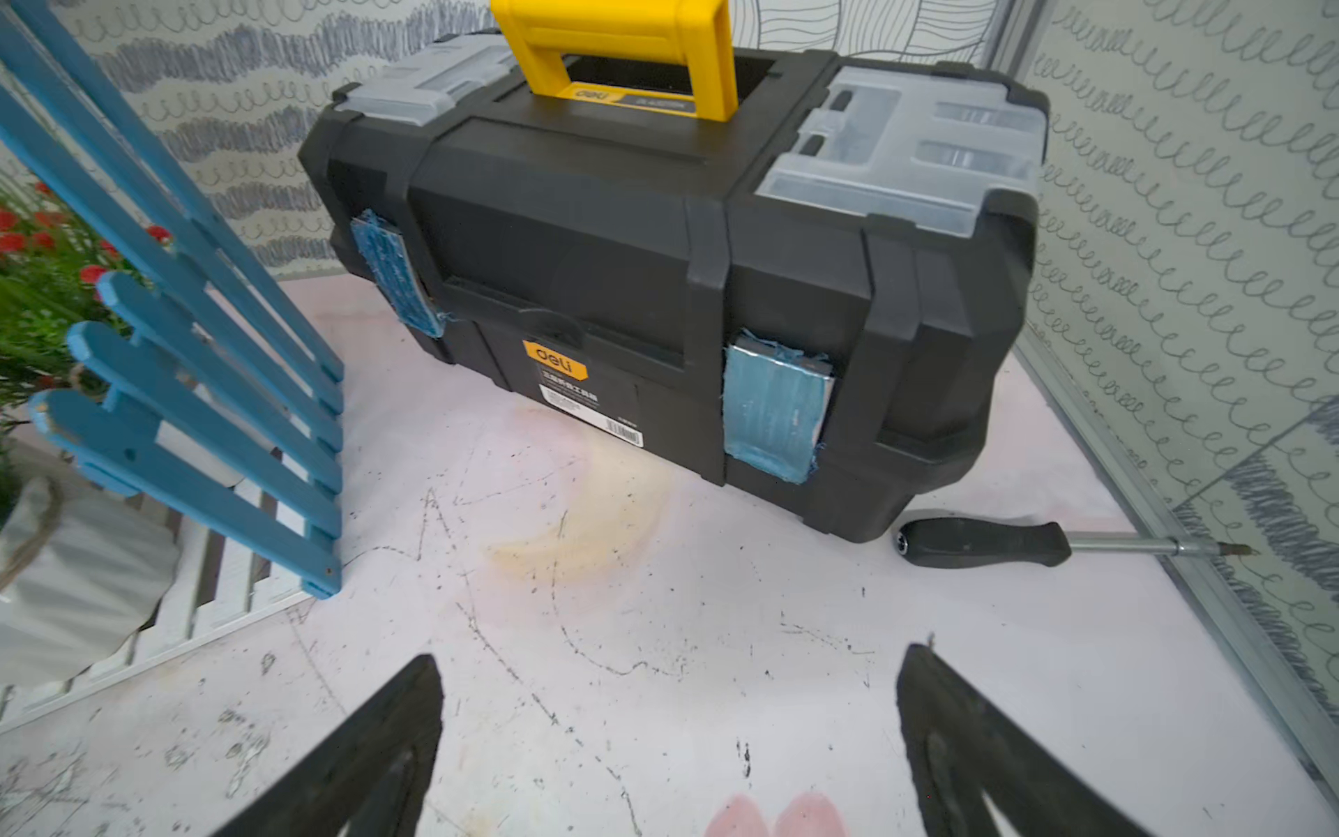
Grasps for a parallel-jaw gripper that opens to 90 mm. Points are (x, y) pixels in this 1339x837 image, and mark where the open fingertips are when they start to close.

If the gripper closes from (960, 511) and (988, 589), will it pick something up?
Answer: No

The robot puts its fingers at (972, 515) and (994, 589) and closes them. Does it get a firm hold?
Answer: Yes

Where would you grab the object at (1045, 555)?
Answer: [[970, 506], [992, 603]]

